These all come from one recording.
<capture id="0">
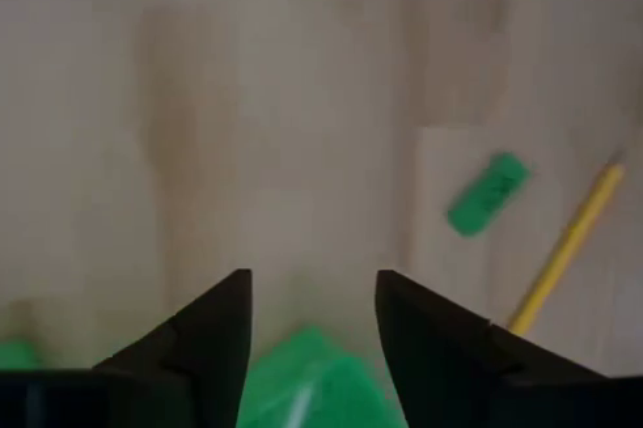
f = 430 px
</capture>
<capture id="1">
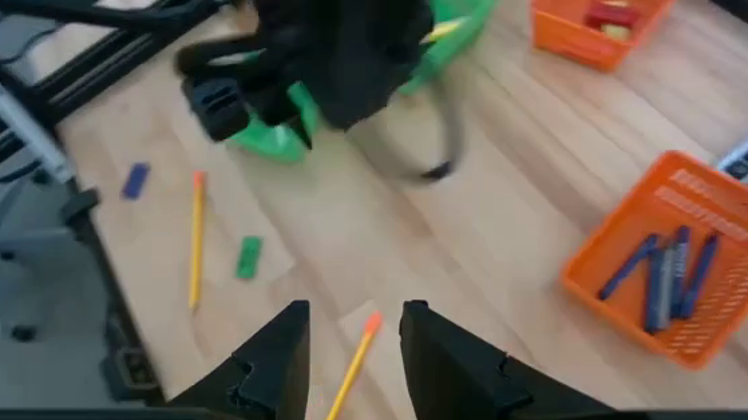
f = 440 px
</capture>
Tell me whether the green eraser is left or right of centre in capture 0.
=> Right.
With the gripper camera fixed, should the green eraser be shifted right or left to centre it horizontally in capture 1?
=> Right.
